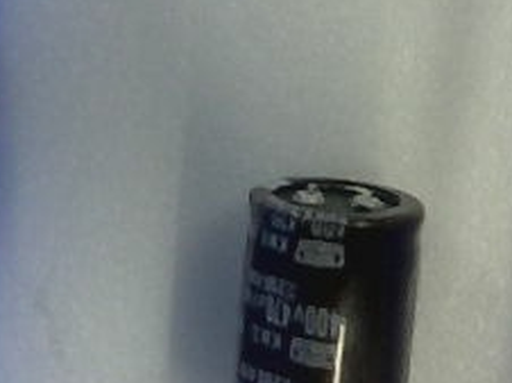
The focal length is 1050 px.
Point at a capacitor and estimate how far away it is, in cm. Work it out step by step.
Location: (329, 275)
Edge pixels: (240, 341), (409, 355)
Apparent span = √((409 − 240)² + (355 − 341)²) = 170 px
True span ≈ 3.1 cm
Distance from the camera = focal length × true span / apparent span = 1050 × 3.1 / 170 = 19.1 cm
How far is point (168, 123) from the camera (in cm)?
21.1
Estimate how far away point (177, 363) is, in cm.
21.6
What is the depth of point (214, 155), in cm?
21.1
